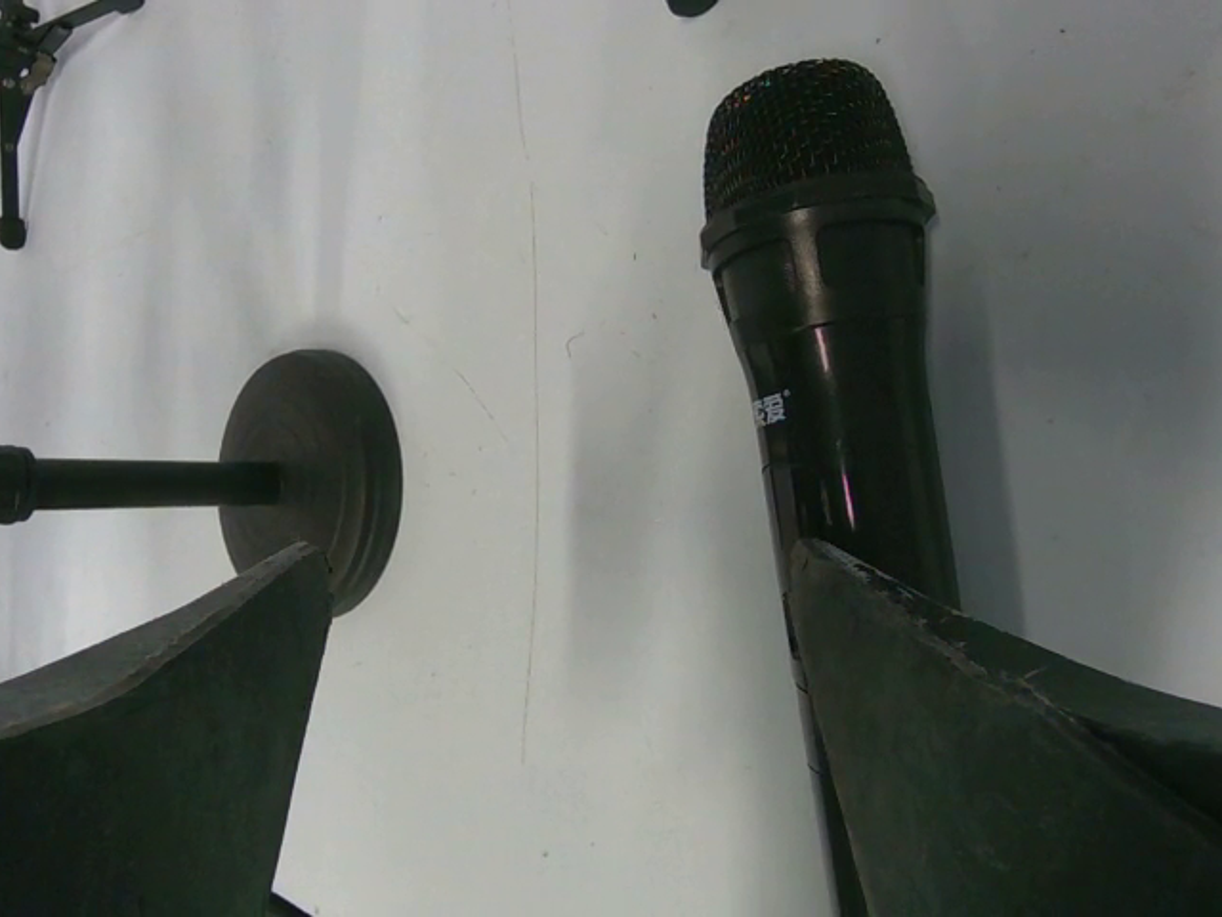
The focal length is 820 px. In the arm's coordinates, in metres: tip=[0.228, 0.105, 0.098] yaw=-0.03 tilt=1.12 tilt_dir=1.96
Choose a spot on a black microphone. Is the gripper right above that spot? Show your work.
Black microphone: at (810, 186)
Going straight down, the gripper lands at: (770, 548)
Offset right in the picture ~ 0.034 m
Offset up in the picture ~ 0.072 m
Picture right, in the arm's axes = (cos(yaw), sin(yaw)) = (cos(-0.03), sin(-0.03)) = (1.000, -0.030)
Picture up, in the arm's axes = (-sin(yaw), cos(yaw)) = (0.030, 1.000)
Move = offset right * picture right + offset up * picture up = 0.034 * (1.000, -0.030) + 0.072 * (0.030, 1.000) = (0.036, 0.071) m
New position = tip + move = (0.228, 0.105) + (0.036, 0.071) = (0.264, 0.176) m
Distance to move = sqrt(0.036**2 + 0.071**2) = 0.080 m
Lined up (within 0.02 m)? 0.080 >= 0.02, so no
